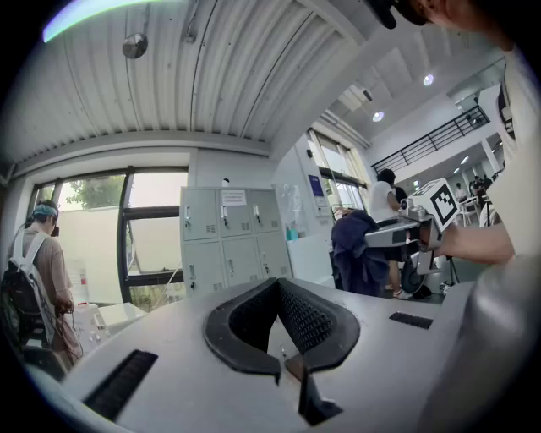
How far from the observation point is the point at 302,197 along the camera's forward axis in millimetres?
2223

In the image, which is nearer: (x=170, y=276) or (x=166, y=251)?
(x=170, y=276)

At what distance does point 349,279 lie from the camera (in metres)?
0.192

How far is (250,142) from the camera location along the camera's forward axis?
187.3 centimetres

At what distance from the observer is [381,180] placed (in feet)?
4.259

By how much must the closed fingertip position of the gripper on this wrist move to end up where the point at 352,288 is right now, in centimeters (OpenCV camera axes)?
(13.4, 7.8, 8.1)

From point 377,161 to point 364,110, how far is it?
275.1cm

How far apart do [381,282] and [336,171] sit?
446.6 cm

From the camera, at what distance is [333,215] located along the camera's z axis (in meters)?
2.577

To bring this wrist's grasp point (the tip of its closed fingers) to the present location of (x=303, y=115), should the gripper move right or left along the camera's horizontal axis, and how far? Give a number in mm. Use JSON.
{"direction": "right", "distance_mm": 367}

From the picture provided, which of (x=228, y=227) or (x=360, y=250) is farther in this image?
(x=228, y=227)

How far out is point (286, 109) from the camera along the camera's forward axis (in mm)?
1453

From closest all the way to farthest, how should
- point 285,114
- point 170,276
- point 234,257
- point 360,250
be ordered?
point 360,250 < point 234,257 < point 170,276 < point 285,114

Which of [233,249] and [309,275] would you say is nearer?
[233,249]

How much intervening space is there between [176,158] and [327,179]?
11.629 ft

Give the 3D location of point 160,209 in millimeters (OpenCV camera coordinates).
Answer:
(-1494, -87, 1365)

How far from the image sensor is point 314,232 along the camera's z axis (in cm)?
215.8

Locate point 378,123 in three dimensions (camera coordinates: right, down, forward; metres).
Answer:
(4.912, -4.353, 4.159)

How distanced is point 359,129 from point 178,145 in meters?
7.060

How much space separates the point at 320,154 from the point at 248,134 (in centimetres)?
270.4

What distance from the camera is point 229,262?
980mm

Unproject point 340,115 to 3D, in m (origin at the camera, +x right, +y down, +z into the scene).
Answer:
(2.654, -3.991, 3.949)

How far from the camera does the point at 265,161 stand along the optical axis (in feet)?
6.779

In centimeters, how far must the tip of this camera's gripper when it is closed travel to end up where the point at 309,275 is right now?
133.9

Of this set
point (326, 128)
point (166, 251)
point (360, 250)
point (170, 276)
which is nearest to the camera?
point (360, 250)

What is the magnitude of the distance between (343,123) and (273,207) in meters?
5.364

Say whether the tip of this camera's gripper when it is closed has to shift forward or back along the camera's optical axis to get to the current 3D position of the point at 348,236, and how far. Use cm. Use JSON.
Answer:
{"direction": "forward", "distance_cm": 8.6}
